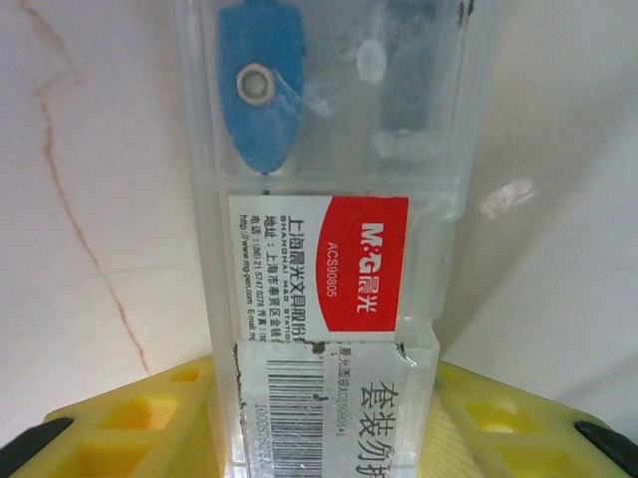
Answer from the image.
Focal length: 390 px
Prompt: Is the surface at (54, 298) or is the surface at (299, 172) the farther one from the camera?
Response: The surface at (54, 298).

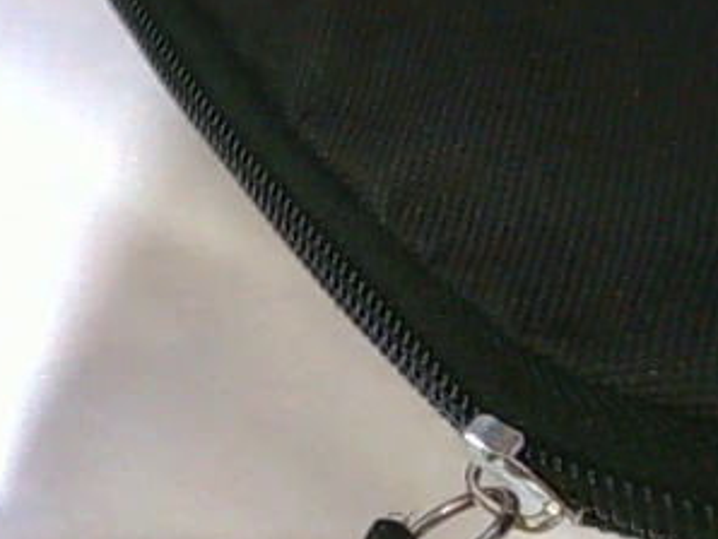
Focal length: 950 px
Prompt: Is the surface at (343, 70) or is the surface at (249, 520) the farther one from the camera?
Response: The surface at (249, 520).

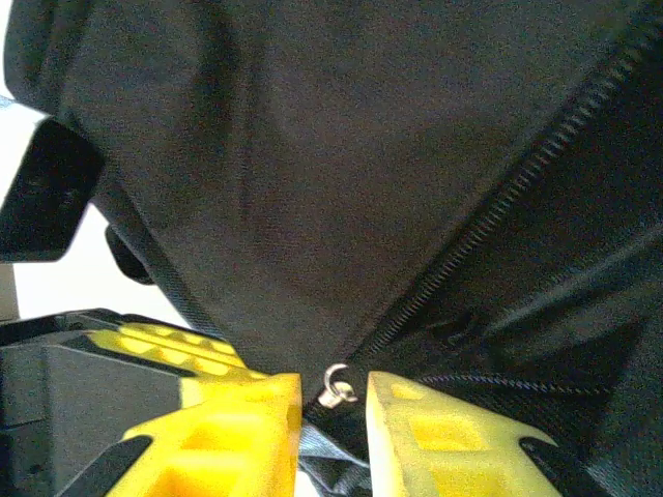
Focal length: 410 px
Prompt: Is the surface at (430, 430) or is the surface at (80, 444) the farther one from the camera?
Response: The surface at (80, 444).

